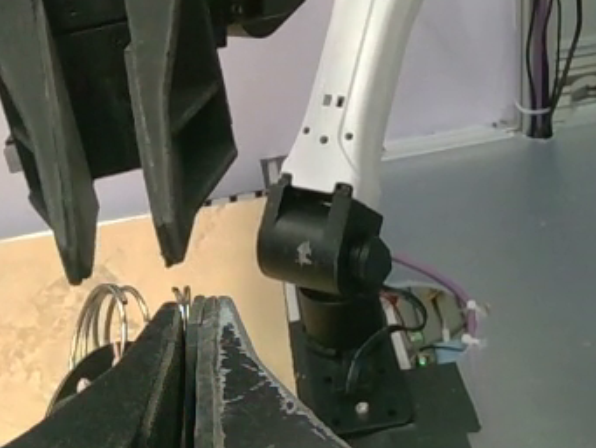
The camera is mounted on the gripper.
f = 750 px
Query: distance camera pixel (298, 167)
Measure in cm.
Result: 53.3 cm
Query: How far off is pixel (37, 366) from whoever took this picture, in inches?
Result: 25.8 in
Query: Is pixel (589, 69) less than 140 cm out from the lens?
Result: Yes
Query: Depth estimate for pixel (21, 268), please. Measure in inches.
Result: 30.6 in
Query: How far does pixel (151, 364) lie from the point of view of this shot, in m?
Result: 0.104 m
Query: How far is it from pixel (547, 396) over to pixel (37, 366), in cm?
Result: 42.0 cm
